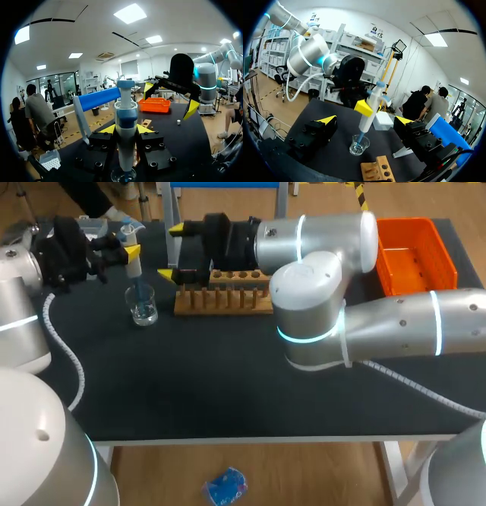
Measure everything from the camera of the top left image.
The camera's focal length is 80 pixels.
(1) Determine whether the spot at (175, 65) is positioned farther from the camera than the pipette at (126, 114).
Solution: yes
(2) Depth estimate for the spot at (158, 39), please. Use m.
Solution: 2.408 m
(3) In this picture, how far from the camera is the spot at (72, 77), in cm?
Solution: 480.9 cm
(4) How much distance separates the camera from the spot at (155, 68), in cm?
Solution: 494.3 cm
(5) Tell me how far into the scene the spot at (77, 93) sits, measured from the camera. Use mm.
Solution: 5126 mm
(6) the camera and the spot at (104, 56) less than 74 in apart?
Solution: no
